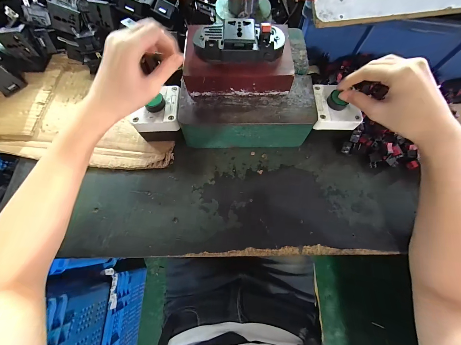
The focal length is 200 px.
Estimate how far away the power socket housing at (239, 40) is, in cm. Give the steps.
Edge pixels: (192, 40), (286, 38)
Physical size: about 11.8 cm
Size in pixels = sqrt((286 - 192)^2 + (40 - 38)^2) = 94 px
Distance from the camera = focal length * physical size / size in pixels = 200 * 11.8 / 94 = 25.1 cm
